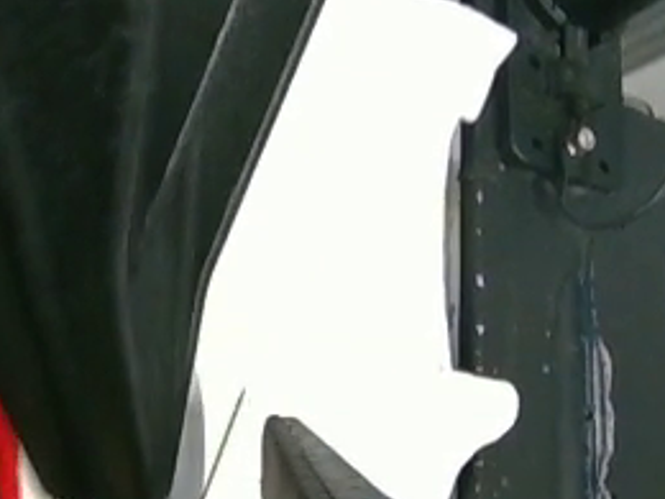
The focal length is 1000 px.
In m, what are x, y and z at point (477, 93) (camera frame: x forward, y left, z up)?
(0.427, -0.056, 0.062)

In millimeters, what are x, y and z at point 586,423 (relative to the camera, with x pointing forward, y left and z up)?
(441, -104, -74)

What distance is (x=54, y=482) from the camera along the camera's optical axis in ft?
0.381

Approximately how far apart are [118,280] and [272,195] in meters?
0.281

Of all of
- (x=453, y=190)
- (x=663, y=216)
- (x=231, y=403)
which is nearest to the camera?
(x=231, y=403)

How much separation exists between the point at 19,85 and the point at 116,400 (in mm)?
40

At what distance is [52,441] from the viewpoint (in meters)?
0.111

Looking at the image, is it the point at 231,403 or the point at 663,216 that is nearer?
the point at 231,403

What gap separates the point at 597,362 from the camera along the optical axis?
1.485 feet

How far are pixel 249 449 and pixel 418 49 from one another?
0.171 metres

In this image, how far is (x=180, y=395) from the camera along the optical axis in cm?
12.1

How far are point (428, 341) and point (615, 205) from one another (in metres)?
0.160

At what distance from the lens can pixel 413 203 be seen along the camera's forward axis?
42.5 cm

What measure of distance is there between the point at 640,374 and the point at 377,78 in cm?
17.9

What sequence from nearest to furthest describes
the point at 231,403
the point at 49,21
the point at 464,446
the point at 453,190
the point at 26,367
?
1. the point at 49,21
2. the point at 26,367
3. the point at 231,403
4. the point at 464,446
5. the point at 453,190

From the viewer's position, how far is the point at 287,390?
1.156ft

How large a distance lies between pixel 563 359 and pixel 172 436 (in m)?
0.344

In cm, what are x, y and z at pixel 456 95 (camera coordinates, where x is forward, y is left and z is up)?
(42.4, -4.8, 6.1)

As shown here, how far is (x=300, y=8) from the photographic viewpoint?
0.129 m

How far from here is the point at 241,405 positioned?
1.128ft

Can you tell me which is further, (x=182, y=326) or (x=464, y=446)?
(x=464, y=446)

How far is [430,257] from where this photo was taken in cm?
42.5

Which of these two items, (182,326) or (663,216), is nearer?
(182,326)
